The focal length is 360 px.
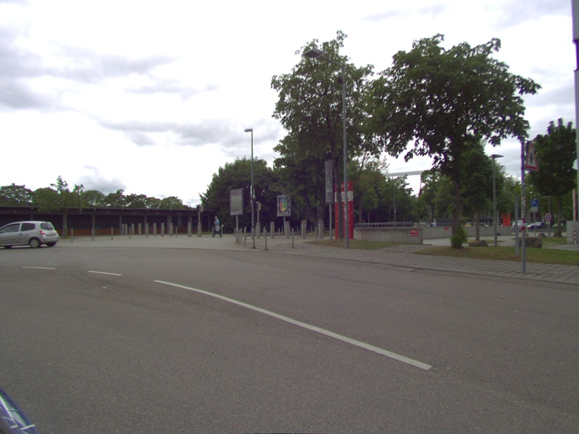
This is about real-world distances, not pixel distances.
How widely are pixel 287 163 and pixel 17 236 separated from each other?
69.6ft

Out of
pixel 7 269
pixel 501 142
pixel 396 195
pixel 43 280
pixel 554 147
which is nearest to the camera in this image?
pixel 43 280

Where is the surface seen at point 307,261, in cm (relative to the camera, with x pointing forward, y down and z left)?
(1190, 142, -59)

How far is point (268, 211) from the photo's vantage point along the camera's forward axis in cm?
5197

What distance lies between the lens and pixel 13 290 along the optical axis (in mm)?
7540

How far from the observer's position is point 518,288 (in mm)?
6961

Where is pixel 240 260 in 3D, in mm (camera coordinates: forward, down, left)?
(12120, 1439, 1640)

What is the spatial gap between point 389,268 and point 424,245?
6.14 m

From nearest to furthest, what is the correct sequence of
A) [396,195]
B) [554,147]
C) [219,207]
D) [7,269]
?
[7,269], [554,147], [219,207], [396,195]

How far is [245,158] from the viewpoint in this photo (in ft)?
173

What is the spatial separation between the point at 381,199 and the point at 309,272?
71510 mm

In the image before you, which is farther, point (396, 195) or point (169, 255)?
point (396, 195)

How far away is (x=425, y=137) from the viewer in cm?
1497

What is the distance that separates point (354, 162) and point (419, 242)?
2523 cm

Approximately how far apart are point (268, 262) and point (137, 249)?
354 inches

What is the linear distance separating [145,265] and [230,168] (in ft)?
134

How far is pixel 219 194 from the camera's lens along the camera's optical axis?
172 ft

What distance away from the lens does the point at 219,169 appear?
172 ft

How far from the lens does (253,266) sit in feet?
34.6

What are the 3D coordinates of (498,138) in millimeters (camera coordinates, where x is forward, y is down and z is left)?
(13147, -2759, -7545)

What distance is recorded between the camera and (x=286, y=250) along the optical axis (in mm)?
15809

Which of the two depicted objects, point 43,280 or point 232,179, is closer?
point 43,280

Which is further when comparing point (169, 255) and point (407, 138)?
point (169, 255)
